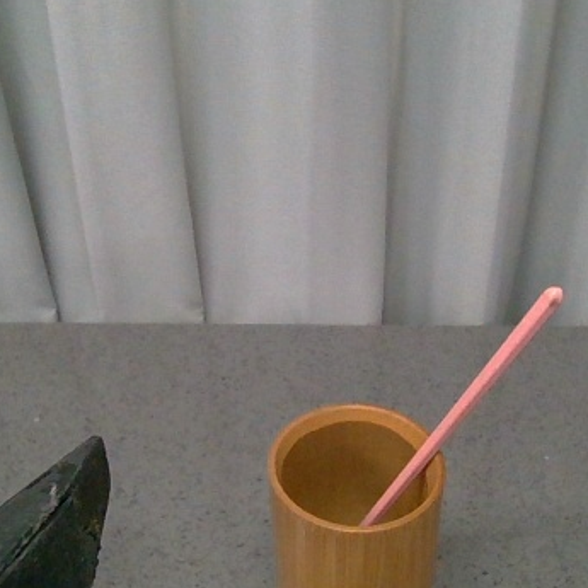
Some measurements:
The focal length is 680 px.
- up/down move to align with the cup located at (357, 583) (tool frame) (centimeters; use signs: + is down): 18.0
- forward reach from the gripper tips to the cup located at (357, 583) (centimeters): 11.5
